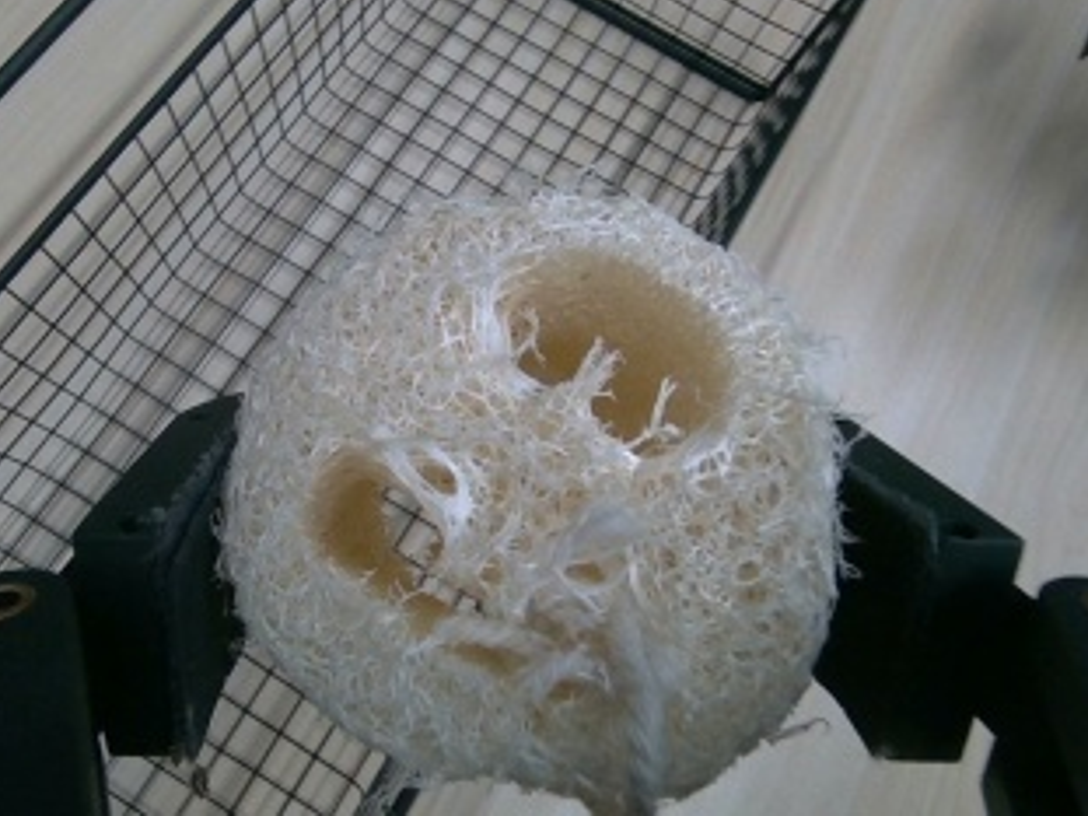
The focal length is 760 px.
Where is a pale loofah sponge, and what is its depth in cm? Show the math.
Pixel: (537, 502)
Endpoints: (243, 425), (837, 559)
Span in pixels = √((837 − 243)² + (559 − 425)²) = 609 px
Physical span ≈ 5.3 cm
Distance = focal length × physical span / span in pixels = 760 × 5.3 / 609 = 6.6 cm
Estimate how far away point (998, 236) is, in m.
0.292
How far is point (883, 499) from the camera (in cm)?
7.3
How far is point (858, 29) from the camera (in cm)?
31.2
